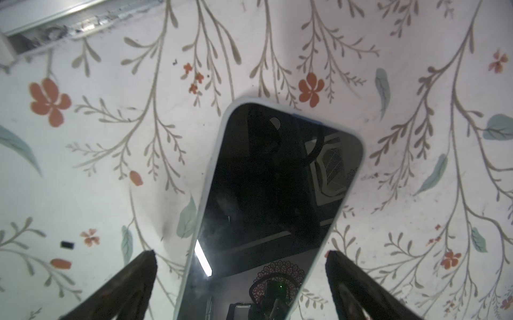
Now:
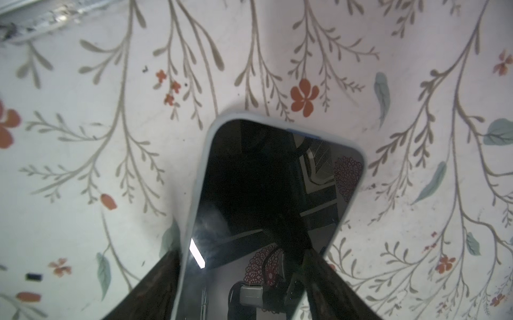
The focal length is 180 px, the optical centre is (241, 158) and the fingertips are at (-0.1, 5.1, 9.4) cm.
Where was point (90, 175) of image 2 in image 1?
[122, 153]
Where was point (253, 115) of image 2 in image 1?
[264, 100]
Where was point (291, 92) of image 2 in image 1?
[299, 84]
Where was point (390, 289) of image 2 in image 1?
[395, 282]
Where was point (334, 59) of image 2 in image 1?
[338, 56]
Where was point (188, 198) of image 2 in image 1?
[204, 177]
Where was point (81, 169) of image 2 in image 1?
[115, 148]
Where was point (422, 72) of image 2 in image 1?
[419, 68]
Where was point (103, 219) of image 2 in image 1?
[130, 194]
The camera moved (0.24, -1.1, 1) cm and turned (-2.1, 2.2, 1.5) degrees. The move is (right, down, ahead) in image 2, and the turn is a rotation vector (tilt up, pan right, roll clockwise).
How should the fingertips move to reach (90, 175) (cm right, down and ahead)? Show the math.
Same point in image 1: (122, 153)
Lens distortion: small
With the camera's turn undone = (122, 153) rotated by (2.1, -2.2, -1.5) degrees = (111, 149)
Disparity in y = 149 - 175 = -26 px
Pixels from centre = 149 - 158 = -9 px
Depth = (focal length * move down - pixels from centre * move ahead) / disparity = (180 * (-1.1) - (-9) * 1) / (-26) = (-198 - (-9)) / (-26) = -189 / (-26) = 7.3 cm
Right of the camera = (x - centre x) * depth / focal length = (90 - 241) * 7.3 / 180 = -6.1 cm
Down from the camera = (y - centre y) * depth / focal length = (175 - 158) * 7.3 / 180 = 0.7 cm
Offset = (right, down, depth) - fingertips = (-6.1, 0.7, 7.3) - (-0.1, 5.1, 9.4) = (-6.0, -4.4, -2.1) cm
Would closing now pinch that exact spot? no
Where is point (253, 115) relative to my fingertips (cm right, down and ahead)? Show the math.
Same point in image 1: (264, 100)
Lens distortion: small, but non-square pixels can throw off triangulation
Estimated depth: about 7.8 cm
Right of the camera = (x - centre x) * depth / focal length = (253 - 241) * 7.8 / 180 = 0.5 cm
Down from the camera = (y - centre y) * depth / focal length = (115 - 158) * 7.8 / 180 = -1.9 cm
Offset = (right, down, depth) - fingertips = (0.5, -1.9, 7.8) - (-0.1, 5.1, 9.4) = (0.6, -7.0, -1.6) cm
Would closing now pinch that exact spot? no
